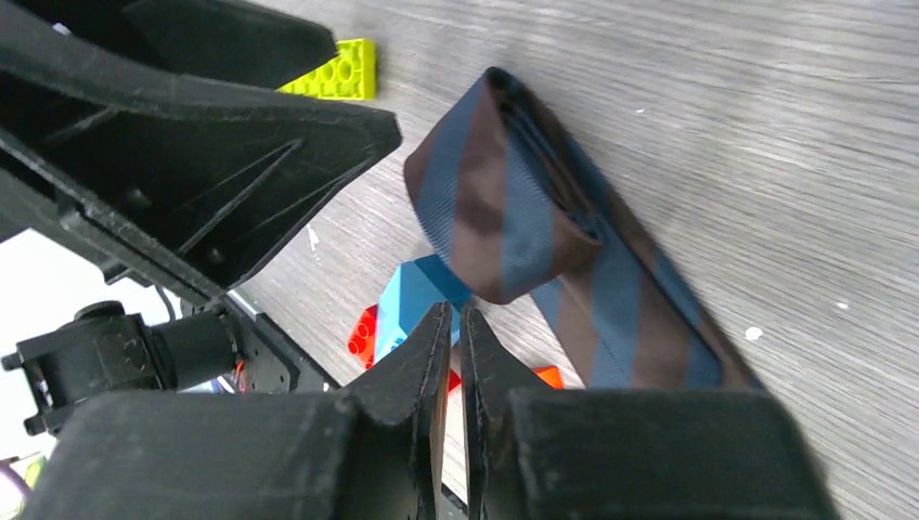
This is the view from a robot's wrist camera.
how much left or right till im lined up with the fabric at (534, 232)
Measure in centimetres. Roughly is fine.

Right by 3 cm.

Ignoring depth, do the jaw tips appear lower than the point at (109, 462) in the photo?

No.

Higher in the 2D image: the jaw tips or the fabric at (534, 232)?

The fabric at (534, 232).

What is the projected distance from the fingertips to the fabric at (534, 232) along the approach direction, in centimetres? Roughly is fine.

Around 3 cm.

